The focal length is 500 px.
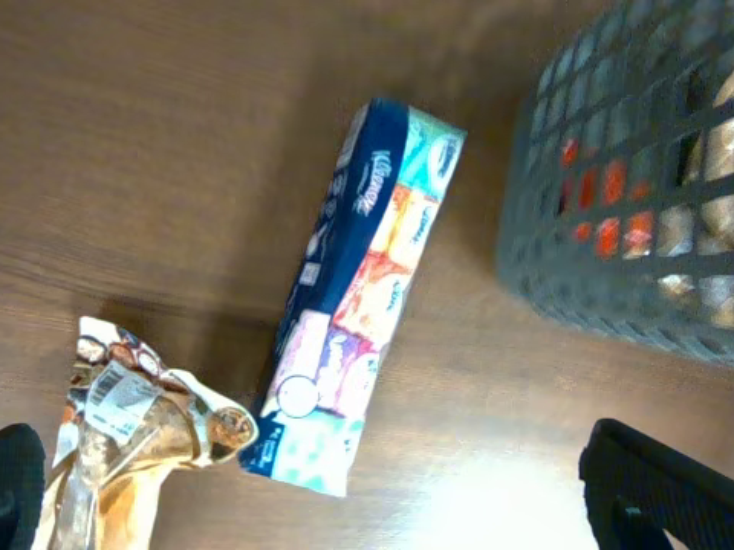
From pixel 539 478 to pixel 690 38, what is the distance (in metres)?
0.35

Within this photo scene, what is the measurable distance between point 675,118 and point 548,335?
23.2 cm

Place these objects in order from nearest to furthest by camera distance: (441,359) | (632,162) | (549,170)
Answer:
(632,162) → (549,170) → (441,359)

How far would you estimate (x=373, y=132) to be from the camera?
1.097 feet

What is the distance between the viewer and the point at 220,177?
0.36 m

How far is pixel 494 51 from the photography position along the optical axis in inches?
17.05

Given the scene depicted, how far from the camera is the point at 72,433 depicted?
309 mm

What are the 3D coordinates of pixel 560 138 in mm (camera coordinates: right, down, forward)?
(134, -95, 353)

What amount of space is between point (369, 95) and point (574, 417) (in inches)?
13.10

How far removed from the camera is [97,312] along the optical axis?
32.9cm

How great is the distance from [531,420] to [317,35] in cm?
36.6

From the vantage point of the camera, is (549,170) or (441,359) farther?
(441,359)

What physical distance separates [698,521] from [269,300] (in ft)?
1.05

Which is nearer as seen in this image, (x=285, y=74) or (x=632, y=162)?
(x=632, y=162)

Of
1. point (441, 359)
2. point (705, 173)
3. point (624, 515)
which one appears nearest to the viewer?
point (624, 515)

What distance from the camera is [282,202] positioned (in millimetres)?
372

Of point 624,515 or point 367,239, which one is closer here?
point 624,515

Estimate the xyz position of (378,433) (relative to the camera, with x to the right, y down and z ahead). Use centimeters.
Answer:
(0.8, 12.6, 39.5)

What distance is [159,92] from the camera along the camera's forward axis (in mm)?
344

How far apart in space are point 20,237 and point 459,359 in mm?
339

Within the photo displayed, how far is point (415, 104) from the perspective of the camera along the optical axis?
1.341 feet

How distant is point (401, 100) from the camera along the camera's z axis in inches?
15.93

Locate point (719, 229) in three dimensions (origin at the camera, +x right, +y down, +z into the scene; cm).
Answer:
(15.1, -1.9, 22.2)
